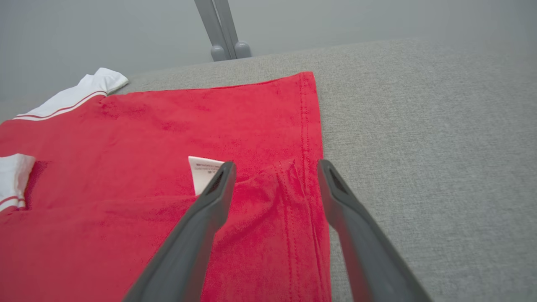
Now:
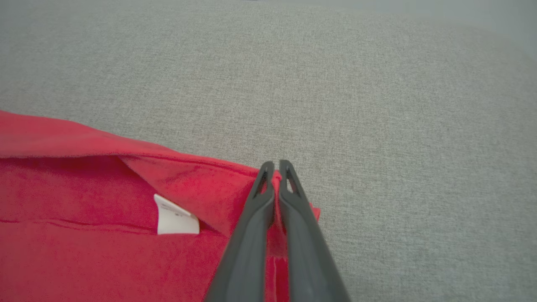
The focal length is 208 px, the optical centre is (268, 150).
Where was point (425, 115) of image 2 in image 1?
[491, 167]
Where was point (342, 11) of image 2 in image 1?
[349, 52]
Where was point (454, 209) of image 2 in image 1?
out of view
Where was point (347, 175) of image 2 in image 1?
[429, 277]
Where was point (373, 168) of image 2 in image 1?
[457, 258]
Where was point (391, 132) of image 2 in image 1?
[462, 201]
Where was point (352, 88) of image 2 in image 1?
[396, 149]
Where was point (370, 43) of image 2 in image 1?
[395, 85]
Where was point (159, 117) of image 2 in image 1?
hidden
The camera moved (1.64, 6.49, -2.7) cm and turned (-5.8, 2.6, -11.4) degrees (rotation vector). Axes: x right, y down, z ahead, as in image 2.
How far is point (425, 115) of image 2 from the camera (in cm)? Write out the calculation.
Same point in image 1: (491, 167)
Lens distortion: too large to triangulate
Depth by eye ≈ 19.6 cm
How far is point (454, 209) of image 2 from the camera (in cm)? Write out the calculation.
Same point in image 1: out of view, so can't triangulate
Depth by eye ≈ 15.7 cm
